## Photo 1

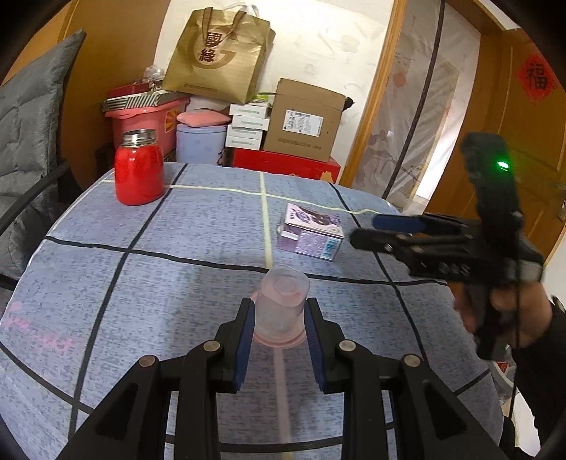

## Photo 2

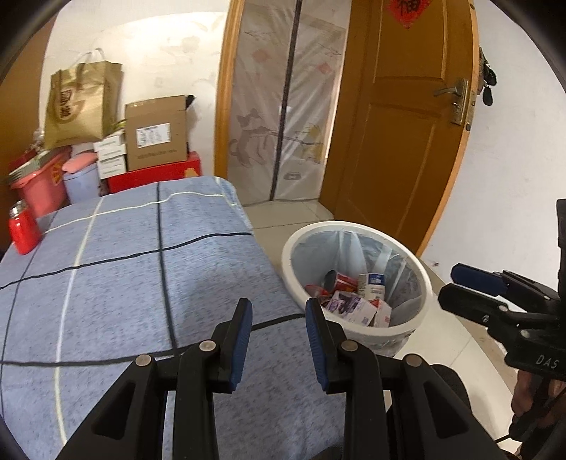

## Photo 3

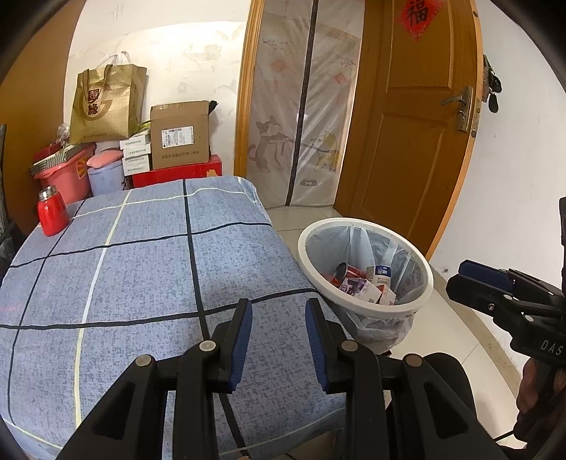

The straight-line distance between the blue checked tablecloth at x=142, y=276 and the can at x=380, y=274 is 15.4 in.
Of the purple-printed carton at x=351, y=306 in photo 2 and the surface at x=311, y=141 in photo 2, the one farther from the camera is the surface at x=311, y=141 in photo 2.
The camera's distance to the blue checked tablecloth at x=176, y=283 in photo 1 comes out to 7.2 in.
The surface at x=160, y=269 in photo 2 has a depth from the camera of 10.0 in.
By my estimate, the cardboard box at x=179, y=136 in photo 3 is 27.8 in from the camera.
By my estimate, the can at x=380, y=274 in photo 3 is 14.7 in from the camera.
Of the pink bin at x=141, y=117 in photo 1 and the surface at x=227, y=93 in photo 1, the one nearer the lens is the pink bin at x=141, y=117 in photo 1.
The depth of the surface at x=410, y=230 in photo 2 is 29.4 in.
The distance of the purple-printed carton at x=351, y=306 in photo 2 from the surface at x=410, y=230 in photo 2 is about 25.6 in.
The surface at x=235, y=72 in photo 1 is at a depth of 19.0 in.
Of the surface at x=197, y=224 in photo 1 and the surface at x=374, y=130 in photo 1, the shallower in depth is the surface at x=197, y=224 in photo 1.
